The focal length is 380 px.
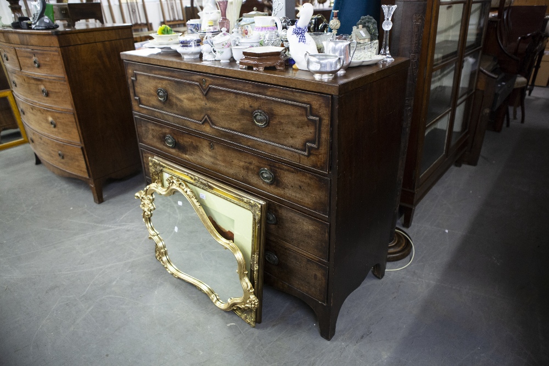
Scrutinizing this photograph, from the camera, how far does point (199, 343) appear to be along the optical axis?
1637 mm

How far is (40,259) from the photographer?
219 cm

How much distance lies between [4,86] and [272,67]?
3523 mm

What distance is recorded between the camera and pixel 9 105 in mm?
3719

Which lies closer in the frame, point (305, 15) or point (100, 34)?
point (305, 15)

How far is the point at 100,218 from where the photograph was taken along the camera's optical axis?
257 cm

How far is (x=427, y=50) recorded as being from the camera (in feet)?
6.12

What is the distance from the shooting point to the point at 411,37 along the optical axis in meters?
1.69

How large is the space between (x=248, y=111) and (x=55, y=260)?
158 centimetres

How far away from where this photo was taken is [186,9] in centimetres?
491

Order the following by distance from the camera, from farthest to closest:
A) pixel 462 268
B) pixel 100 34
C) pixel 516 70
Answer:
pixel 516 70
pixel 100 34
pixel 462 268

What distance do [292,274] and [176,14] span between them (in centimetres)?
599

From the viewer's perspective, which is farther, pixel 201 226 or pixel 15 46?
pixel 15 46

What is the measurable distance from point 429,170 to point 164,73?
1.69 meters

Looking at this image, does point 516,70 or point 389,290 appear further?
point 516,70

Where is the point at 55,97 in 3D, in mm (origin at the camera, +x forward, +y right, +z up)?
(2506, -1457, 567)

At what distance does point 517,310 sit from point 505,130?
2.71m

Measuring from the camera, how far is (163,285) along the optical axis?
1.98 metres

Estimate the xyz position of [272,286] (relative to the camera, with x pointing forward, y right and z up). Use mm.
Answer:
(1755, -12, -481)

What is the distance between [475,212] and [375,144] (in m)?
1.48

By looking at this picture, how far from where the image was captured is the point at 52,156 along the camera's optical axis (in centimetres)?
286

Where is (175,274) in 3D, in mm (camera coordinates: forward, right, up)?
(1974, -517, -481)

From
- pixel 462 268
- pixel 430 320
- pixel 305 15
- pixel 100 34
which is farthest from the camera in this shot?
pixel 100 34
